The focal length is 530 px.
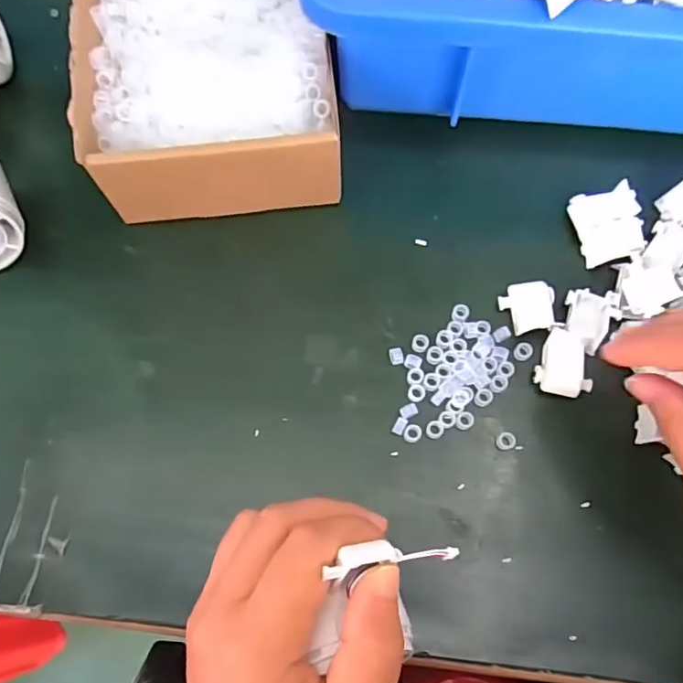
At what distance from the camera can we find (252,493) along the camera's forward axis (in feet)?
0.883

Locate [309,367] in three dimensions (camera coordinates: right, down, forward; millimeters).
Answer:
(-18, 16, 294)

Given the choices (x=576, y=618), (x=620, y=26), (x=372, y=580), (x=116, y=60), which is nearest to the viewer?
(x=372, y=580)

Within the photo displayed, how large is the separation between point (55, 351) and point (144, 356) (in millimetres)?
55

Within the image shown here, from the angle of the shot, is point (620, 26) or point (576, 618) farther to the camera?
point (620, 26)

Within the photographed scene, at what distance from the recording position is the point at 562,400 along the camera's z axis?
0.284 meters

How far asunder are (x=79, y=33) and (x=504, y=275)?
261 millimetres

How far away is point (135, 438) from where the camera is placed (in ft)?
0.919

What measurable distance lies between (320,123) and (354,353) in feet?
0.409

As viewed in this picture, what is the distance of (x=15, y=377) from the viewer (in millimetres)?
303

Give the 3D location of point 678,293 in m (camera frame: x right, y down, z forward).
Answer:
(0.180, -0.023, 0.290)

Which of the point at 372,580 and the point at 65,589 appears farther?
the point at 65,589

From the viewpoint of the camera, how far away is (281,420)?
0.284m

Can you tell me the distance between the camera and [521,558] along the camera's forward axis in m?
0.253

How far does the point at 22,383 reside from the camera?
302mm

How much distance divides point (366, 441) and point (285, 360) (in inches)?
2.49

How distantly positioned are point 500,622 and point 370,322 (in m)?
0.170

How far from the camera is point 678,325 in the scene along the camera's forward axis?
0.715 feet

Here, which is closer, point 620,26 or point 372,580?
point 372,580

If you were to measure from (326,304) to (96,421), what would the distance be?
141 millimetres

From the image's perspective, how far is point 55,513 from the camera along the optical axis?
0.263m

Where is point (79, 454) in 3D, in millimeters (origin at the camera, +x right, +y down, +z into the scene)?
(-139, 62, 278)

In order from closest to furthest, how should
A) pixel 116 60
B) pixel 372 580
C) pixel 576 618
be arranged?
pixel 372 580 → pixel 576 618 → pixel 116 60
